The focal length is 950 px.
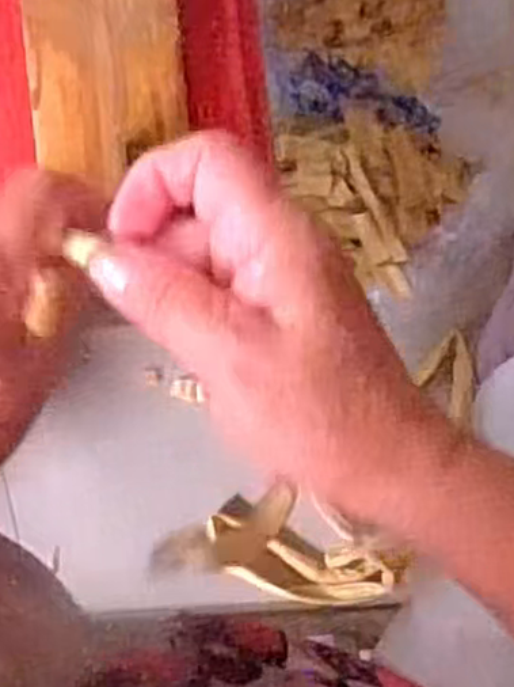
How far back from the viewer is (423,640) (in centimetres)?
43.9

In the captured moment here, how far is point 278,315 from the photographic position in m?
0.275

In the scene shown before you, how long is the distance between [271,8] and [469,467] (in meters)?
0.597

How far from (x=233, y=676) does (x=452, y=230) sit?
19.64 inches

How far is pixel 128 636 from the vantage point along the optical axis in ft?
1.473

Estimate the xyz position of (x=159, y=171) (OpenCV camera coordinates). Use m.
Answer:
(-0.028, -0.050, 0.298)

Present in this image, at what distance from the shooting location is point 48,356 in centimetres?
32.9

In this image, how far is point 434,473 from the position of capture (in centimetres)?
27.8

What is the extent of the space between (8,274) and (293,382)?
10.5cm

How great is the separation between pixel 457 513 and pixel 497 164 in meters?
0.588

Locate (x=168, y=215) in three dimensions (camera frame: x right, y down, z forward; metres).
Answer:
(-0.026, -0.038, 0.300)

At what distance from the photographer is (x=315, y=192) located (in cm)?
82.7

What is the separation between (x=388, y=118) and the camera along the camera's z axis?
2.719 feet

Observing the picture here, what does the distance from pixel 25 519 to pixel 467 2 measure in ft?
1.889

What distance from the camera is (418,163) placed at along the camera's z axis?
828 millimetres

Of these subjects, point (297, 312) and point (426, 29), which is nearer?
point (297, 312)

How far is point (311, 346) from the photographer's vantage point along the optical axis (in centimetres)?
27.1

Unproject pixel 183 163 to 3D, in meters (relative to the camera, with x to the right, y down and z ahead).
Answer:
(-0.021, -0.052, 0.295)

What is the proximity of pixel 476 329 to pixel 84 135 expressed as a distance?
0.497 metres
